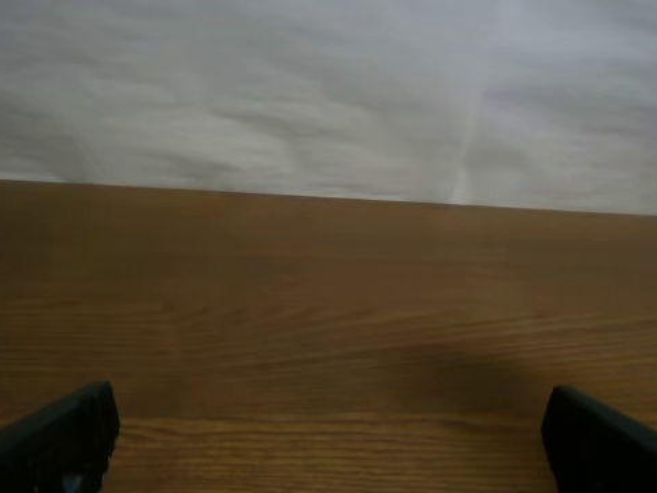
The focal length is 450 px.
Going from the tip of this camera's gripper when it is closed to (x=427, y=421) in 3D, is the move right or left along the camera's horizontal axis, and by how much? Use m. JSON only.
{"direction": "right", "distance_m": 0.071}

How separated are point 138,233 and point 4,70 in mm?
271

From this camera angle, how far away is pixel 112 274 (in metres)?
0.436

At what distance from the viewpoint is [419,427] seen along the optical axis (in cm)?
31.0

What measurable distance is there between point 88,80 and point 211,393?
450 millimetres

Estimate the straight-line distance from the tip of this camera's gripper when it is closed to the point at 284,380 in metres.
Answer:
0.251

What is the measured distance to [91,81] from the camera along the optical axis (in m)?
0.554

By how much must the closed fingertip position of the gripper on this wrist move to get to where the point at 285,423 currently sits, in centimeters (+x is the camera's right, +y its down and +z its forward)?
(-2.9, 8.5, 20.6)

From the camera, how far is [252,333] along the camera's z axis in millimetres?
379

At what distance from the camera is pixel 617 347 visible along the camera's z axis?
41.0cm

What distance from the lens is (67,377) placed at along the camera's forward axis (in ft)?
1.044

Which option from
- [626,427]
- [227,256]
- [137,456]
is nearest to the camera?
[626,427]

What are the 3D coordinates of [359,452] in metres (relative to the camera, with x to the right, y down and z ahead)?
(0.020, 0.134, 0.288)

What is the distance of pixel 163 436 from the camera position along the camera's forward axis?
28.5 cm

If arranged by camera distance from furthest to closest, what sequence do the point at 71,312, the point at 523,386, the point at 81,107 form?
the point at 81,107 > the point at 71,312 > the point at 523,386

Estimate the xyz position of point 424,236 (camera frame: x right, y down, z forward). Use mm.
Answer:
(125, -13, 576)

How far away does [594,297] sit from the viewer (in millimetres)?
482

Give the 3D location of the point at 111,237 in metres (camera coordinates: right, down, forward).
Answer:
(-0.246, -0.010, 0.498)

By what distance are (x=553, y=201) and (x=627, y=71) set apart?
0.199 meters

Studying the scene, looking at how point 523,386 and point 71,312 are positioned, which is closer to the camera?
point 523,386

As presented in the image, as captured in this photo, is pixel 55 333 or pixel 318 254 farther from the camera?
pixel 318 254

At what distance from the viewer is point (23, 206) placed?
54.2 cm

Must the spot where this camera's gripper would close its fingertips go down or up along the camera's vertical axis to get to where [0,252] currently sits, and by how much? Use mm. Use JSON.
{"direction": "up", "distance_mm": 30}

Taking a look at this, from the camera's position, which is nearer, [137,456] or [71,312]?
[137,456]

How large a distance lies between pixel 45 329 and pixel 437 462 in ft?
1.046

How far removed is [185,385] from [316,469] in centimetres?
11.5

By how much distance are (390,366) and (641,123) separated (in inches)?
22.10
